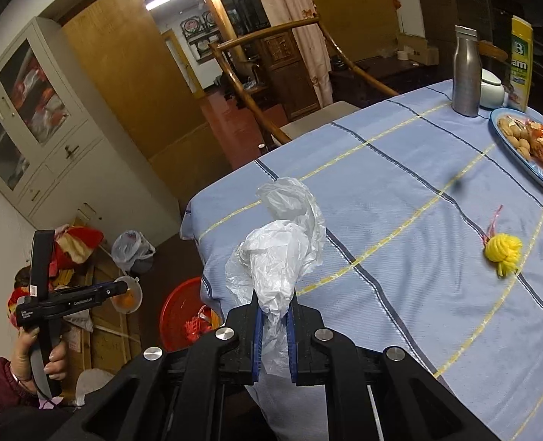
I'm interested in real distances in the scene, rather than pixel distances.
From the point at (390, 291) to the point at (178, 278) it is 1300 mm.
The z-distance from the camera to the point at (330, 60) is 1568 mm.
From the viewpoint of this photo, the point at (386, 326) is 190 mm away.
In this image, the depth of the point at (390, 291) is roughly 210 mm.
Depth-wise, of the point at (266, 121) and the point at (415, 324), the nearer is the point at (415, 324).
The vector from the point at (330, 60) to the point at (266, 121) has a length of 1385 mm.
